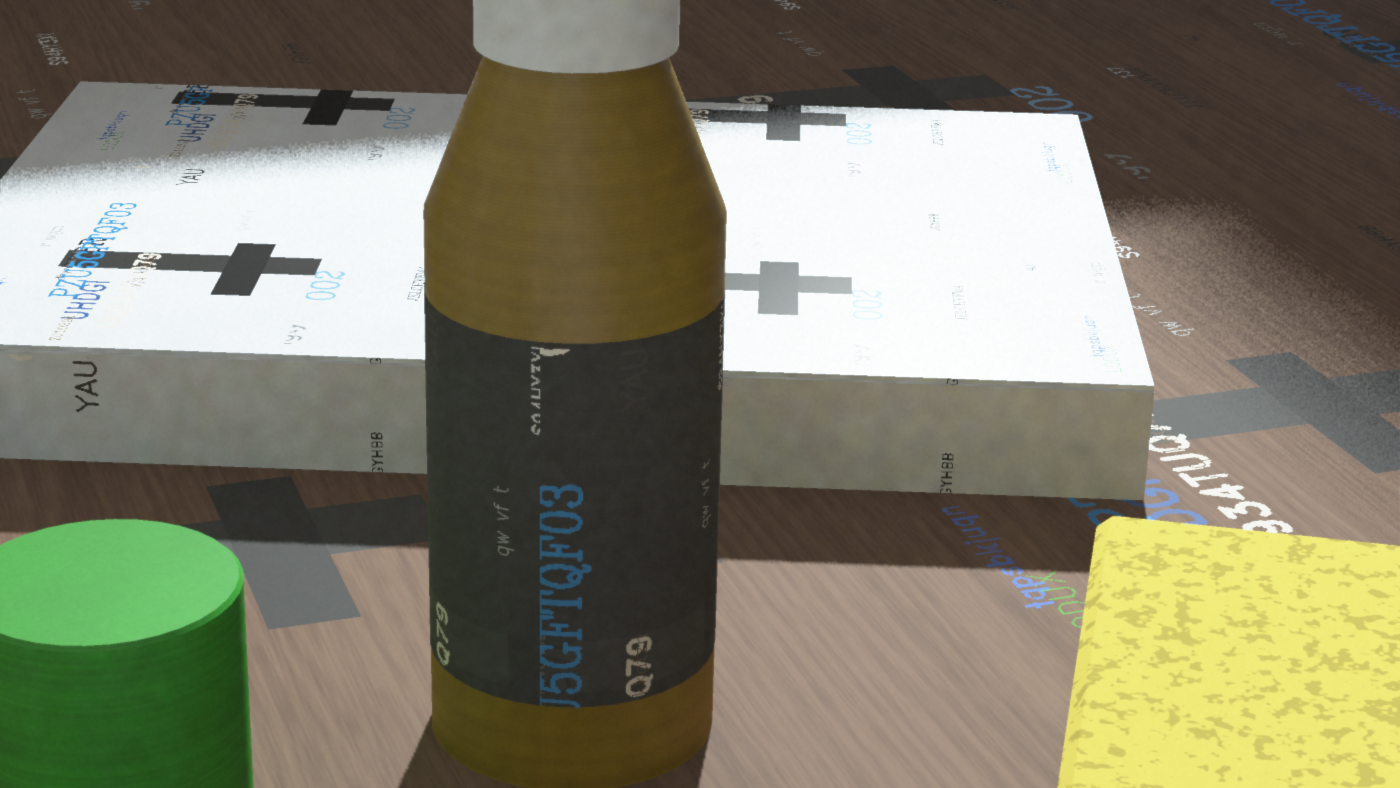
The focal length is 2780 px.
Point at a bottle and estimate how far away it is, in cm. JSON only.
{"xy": [573, 402], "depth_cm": 40.5}
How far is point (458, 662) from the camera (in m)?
0.431
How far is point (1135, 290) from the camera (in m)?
0.633
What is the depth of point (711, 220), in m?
0.409
